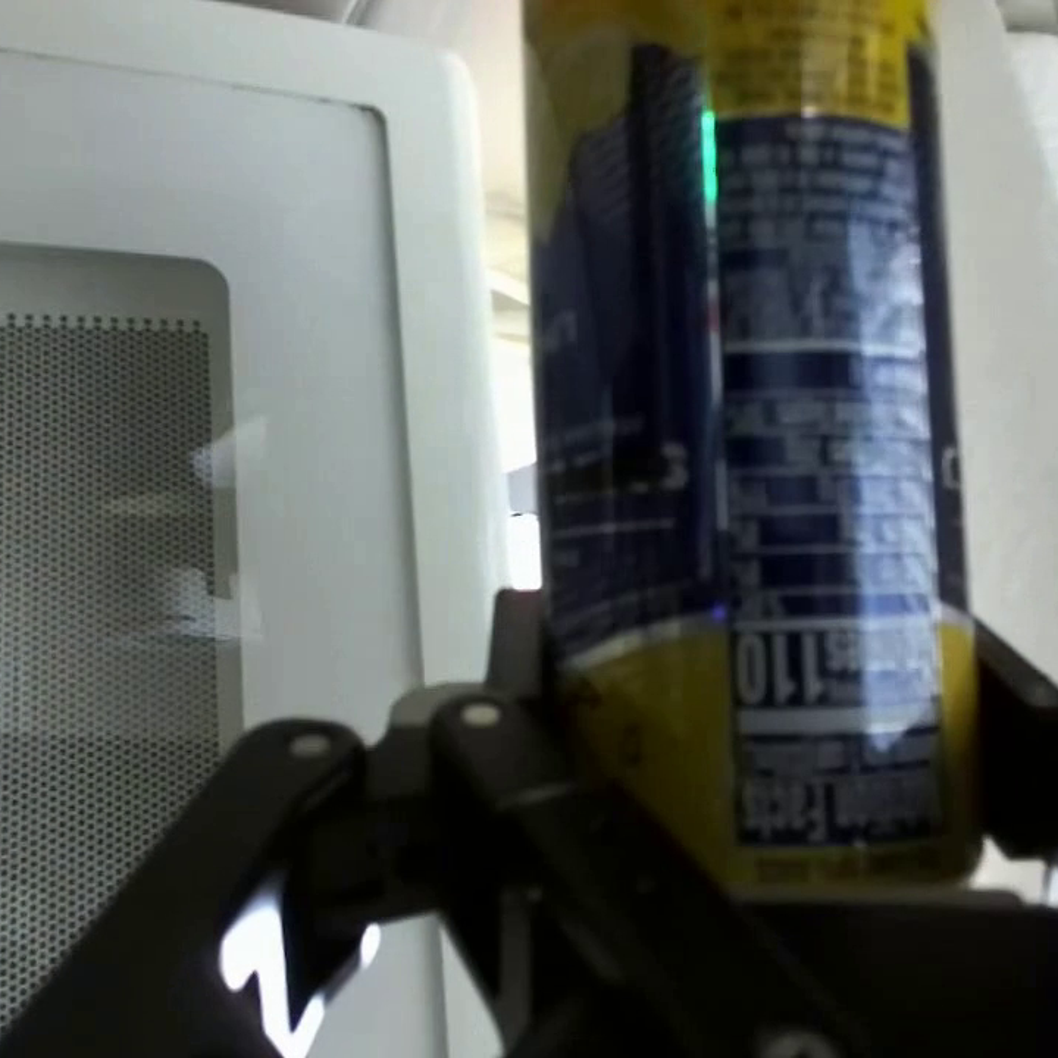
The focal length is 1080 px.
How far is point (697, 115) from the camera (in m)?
0.122
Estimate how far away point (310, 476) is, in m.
0.219
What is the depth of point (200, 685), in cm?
20.9
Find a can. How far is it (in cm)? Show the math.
Pixel: (750, 468)
Endpoints: (540, 458), (953, 429)
Apparent span = √((953 − 540)² + (458 − 429)²) = 414 px
True span ≈ 4.9 cm
Distance from the camera = focal length × true span / apparent span = 1080 × 4.9 / 414 = 12.8 cm
